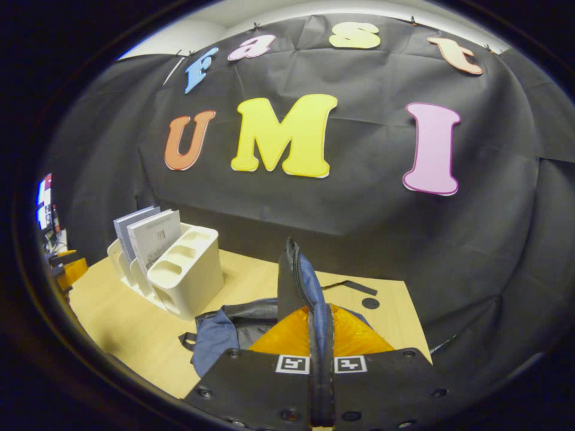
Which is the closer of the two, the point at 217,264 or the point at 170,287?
the point at 170,287

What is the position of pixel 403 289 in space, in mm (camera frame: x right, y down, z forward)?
(390, 283, 541)

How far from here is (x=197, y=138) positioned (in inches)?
28.83

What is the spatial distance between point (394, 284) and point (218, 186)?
0.769 meters

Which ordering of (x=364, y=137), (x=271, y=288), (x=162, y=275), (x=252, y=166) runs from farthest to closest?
(x=252, y=166) → (x=271, y=288) → (x=364, y=137) → (x=162, y=275)

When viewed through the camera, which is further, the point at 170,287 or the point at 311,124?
the point at 311,124

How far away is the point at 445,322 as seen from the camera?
1.479 feet

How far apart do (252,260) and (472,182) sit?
813mm

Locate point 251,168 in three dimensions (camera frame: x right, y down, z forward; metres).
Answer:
(-0.128, -0.185, 0.658)

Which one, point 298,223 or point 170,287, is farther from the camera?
point 298,223

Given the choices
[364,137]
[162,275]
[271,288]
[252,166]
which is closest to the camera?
[162,275]

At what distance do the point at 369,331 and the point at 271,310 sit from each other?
15.65 inches

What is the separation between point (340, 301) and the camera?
0.508 metres

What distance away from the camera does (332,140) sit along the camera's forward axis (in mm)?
531

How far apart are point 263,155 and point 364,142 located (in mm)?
324

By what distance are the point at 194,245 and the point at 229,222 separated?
10.20 inches

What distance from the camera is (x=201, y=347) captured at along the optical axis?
284 mm

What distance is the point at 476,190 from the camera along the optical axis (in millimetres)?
362

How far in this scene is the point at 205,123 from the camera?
0.708 metres

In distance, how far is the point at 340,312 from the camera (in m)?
0.115

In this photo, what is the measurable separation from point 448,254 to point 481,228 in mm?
149

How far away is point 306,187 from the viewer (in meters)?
0.592

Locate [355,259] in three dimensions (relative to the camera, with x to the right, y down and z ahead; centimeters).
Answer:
(22.0, 16.1, 59.9)
